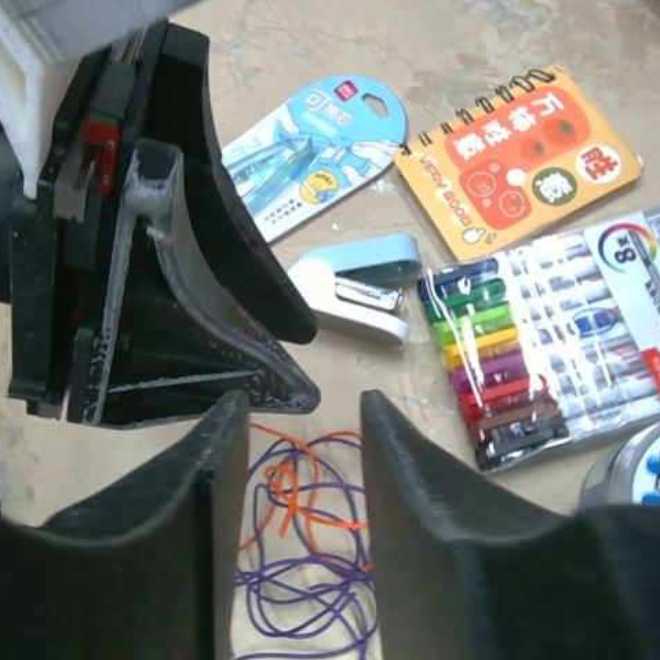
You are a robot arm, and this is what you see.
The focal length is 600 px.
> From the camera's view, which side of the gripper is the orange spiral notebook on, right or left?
right
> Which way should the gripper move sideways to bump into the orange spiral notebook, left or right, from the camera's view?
right
